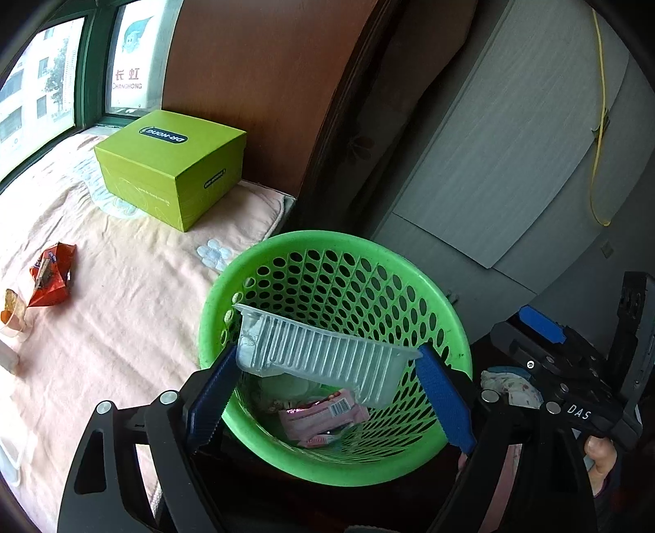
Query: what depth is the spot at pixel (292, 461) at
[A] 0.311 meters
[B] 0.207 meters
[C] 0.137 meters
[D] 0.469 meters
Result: C
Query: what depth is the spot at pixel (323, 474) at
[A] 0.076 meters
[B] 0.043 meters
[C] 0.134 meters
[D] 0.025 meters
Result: C
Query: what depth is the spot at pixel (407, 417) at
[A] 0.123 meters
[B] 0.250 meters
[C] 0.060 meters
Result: B
